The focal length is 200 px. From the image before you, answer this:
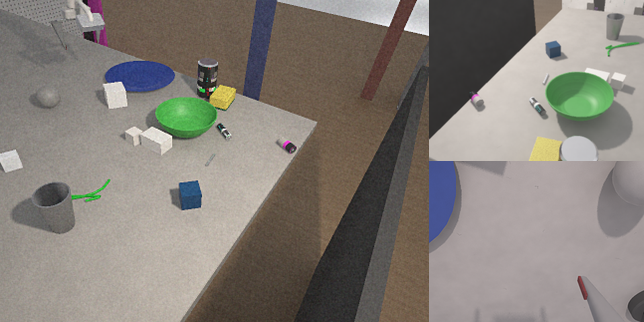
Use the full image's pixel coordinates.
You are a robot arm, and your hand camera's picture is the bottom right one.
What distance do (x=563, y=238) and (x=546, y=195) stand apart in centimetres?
7.4

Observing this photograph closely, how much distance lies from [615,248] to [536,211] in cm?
14.3

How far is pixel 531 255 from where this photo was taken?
315 millimetres

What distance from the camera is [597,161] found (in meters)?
0.238

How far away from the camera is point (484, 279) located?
33.8 cm

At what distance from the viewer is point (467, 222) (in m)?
0.269

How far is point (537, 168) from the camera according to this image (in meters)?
0.235

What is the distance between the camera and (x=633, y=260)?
34.3cm

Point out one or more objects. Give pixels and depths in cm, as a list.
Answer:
- ball (640, 173): 19.2 cm

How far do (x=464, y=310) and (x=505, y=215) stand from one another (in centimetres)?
22.5

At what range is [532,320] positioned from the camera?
0.422 meters

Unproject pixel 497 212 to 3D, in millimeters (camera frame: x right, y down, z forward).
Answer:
(-51, -39, 264)

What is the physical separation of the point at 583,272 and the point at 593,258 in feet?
0.109

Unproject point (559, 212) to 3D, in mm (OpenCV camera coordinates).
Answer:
(31, -38, 274)

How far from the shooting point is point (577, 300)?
0.395 m
